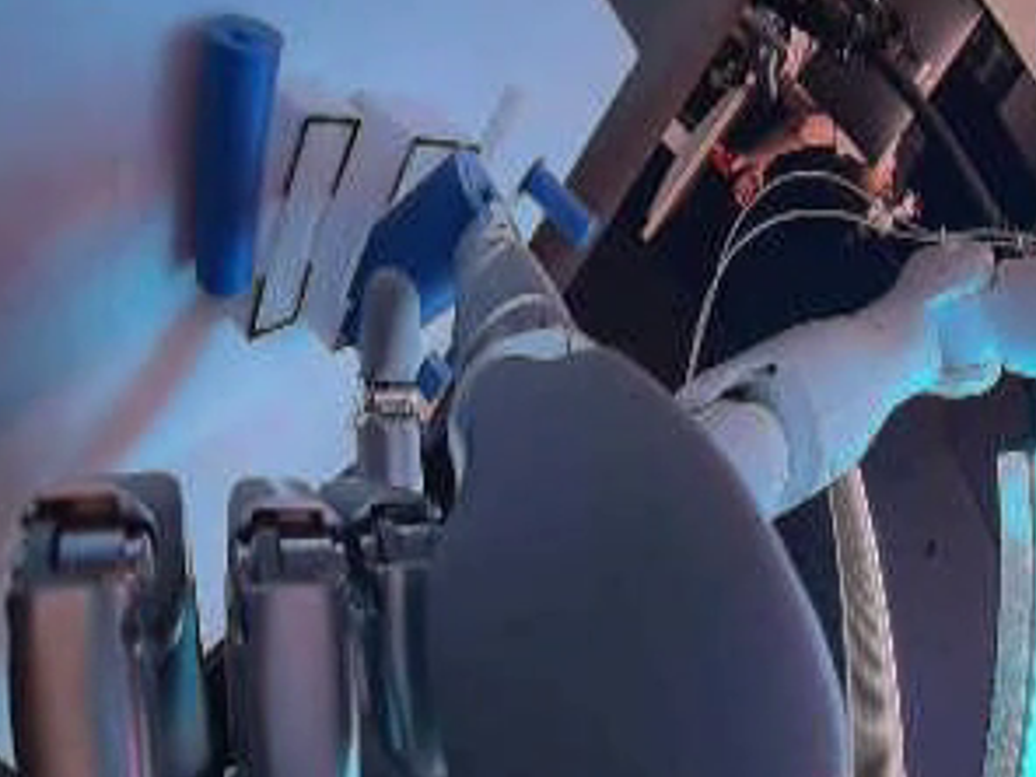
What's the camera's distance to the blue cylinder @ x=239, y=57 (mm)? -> 69 millimetres.
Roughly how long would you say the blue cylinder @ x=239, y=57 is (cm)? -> 5 centimetres.
